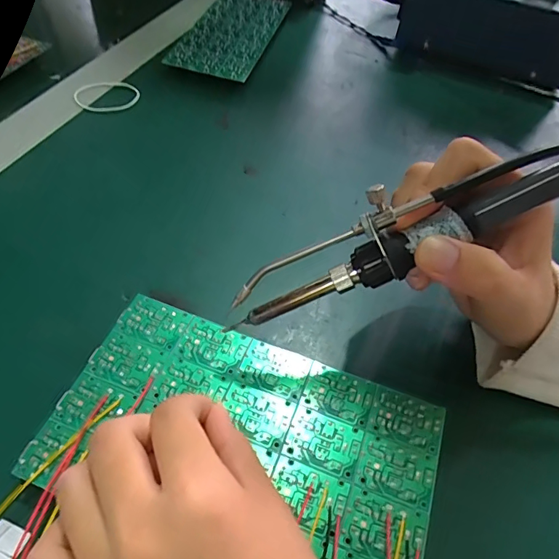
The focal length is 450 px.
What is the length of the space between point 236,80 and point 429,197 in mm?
268

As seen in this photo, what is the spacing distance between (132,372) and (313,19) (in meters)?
0.45

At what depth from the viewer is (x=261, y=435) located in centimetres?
21.3

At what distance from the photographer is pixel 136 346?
234mm

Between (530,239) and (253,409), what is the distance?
0.479 ft

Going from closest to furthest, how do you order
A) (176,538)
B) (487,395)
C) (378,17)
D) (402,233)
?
(176,538), (402,233), (487,395), (378,17)

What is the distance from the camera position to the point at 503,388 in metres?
0.24

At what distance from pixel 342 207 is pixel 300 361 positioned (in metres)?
0.14

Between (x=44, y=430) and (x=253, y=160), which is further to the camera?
(x=253, y=160)

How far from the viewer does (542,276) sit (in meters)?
0.19

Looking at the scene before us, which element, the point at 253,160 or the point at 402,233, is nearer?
the point at 402,233

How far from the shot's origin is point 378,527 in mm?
193

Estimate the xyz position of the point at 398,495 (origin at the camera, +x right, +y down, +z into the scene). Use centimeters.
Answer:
(5.3, 9.6, 20.1)

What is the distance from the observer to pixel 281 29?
465 millimetres

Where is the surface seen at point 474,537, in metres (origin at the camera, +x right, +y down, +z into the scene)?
(0.088, 0.116, 0.203)

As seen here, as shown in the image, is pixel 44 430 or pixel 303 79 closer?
pixel 44 430

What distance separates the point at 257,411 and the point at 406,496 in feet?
0.25

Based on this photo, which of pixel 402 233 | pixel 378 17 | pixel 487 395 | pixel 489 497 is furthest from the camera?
pixel 378 17

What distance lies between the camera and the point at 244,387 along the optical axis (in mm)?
227

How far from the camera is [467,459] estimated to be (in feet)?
0.74

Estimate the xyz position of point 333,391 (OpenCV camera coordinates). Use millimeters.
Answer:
(28, 57, 230)

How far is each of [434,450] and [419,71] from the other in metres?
0.38

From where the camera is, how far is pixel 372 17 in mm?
516
